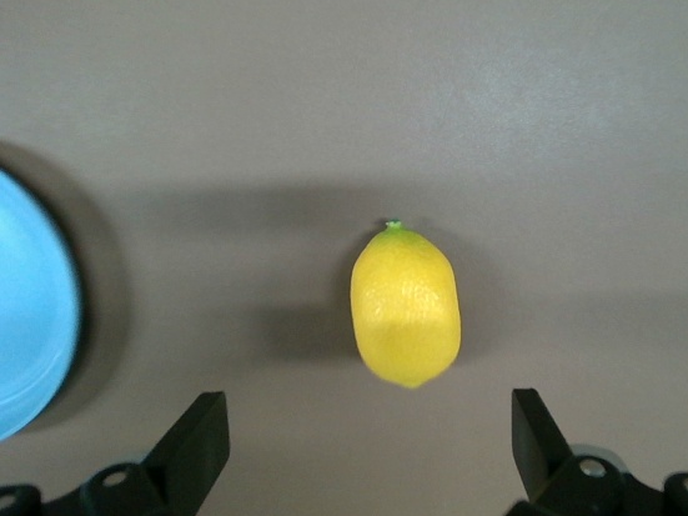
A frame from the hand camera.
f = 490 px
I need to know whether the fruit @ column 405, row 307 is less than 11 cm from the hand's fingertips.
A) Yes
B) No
A
